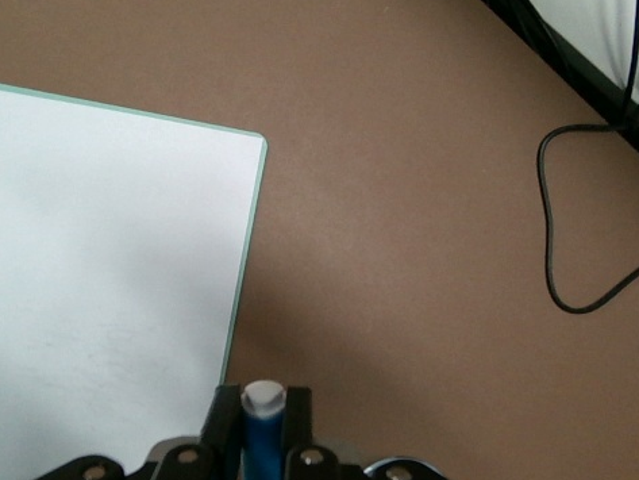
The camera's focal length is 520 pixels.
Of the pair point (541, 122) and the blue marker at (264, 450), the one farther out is point (541, 122).
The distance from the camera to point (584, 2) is thirty-eight centimetres.
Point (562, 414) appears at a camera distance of thirty-eight centimetres.
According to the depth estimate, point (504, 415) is thirty-eight centimetres from the camera.
